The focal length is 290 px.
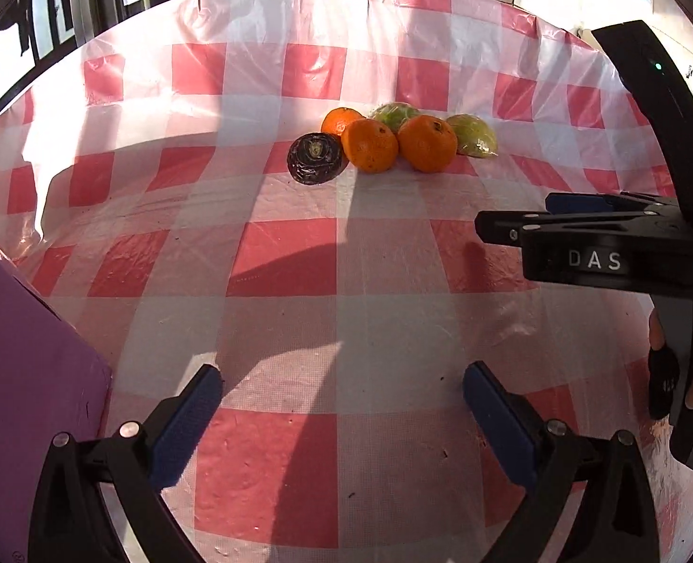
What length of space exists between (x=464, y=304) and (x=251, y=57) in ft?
0.864

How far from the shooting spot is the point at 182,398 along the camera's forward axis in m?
0.077

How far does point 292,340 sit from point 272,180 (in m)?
0.128

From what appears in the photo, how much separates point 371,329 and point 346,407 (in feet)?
0.121

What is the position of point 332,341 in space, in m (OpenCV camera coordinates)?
(-0.006, 0.026, 0.124)

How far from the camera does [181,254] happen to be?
0.156 m

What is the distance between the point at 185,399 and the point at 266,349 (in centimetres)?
4.8

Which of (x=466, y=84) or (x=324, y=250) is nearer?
(x=324, y=250)

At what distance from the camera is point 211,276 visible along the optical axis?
14.6 cm

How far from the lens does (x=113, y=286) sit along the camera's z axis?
0.465ft

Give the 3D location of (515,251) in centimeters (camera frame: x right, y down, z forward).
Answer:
(10.5, -1.9, 15.8)

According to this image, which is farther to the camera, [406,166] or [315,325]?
[406,166]

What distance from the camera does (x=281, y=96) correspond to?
0.228 metres

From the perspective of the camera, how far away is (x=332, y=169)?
185 mm

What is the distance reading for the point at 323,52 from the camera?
20.2 centimetres

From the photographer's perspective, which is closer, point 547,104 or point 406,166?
point 406,166

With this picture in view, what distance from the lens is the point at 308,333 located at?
4.98 inches
